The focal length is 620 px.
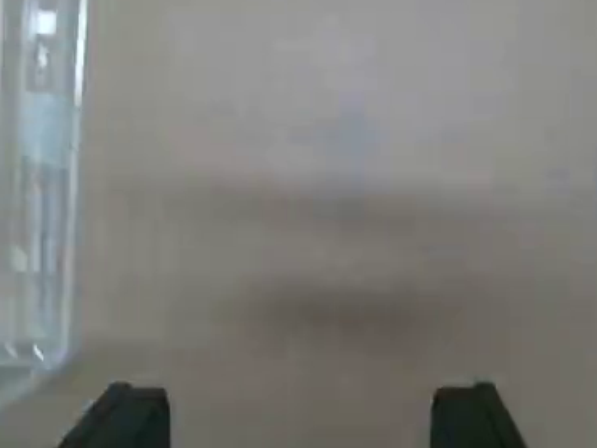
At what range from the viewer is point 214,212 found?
448 mm

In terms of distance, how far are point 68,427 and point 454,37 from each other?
15.82 inches

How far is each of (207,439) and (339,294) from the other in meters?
0.148

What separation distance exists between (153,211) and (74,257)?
0.220 ft

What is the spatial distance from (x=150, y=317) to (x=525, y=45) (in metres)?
0.330

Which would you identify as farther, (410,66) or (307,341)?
(307,341)

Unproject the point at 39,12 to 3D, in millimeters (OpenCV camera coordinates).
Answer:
(-178, -146, 433)

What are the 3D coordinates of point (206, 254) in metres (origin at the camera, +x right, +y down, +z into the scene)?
(-0.066, 0.022, 0.453)

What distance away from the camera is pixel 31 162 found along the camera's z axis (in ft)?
1.476

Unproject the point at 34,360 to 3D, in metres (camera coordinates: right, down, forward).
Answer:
(-0.193, 0.100, 0.472)

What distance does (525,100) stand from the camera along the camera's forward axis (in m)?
0.423

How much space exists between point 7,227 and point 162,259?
11.3cm

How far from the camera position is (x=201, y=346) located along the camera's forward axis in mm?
464

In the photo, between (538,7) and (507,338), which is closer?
(538,7)

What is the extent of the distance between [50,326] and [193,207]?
0.138 metres

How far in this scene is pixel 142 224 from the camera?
1.485 feet

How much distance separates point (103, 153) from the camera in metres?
0.446

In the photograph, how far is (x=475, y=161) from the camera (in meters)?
0.431

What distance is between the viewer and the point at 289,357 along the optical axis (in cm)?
46.1

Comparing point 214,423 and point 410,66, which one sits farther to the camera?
point 214,423

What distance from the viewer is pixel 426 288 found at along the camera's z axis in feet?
1.468
